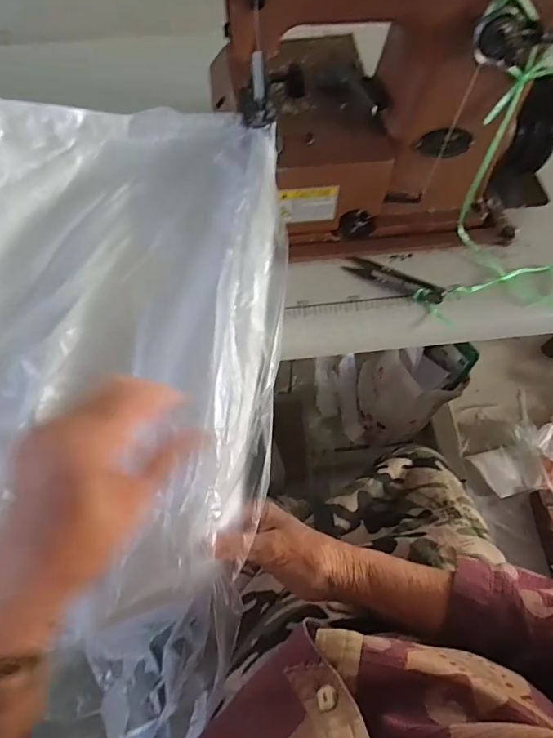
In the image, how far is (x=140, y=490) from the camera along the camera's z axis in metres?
0.239

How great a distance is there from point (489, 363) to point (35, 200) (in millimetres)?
1154

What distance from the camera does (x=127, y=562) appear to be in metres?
0.355

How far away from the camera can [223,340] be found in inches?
13.99

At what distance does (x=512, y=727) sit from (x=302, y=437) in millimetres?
856

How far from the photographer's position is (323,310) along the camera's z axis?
1.486 feet

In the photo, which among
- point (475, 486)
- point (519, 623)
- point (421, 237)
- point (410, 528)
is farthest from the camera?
point (475, 486)

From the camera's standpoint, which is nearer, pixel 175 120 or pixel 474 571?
pixel 474 571

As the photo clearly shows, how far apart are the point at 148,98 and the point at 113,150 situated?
889 mm

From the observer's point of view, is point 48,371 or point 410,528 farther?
point 410,528

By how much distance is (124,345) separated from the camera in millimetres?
416

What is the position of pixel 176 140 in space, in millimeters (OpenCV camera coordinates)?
(-90, -204, 424)

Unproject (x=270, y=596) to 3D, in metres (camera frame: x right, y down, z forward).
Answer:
(-0.006, 0.242, 0.478)

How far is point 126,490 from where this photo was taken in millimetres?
235

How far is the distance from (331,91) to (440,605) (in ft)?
1.506

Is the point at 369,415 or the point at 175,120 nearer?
the point at 175,120

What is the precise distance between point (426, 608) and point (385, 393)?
68.7 centimetres

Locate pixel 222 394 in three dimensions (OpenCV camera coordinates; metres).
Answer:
(-0.041, 0.020, 0.351)

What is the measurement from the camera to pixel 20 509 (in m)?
0.233

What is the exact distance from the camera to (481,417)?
1164 mm

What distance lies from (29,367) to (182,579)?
212mm

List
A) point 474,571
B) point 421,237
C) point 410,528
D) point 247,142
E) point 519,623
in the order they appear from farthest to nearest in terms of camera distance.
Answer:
point 410,528 > point 421,237 > point 247,142 > point 474,571 > point 519,623

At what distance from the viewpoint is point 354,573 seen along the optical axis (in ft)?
1.184
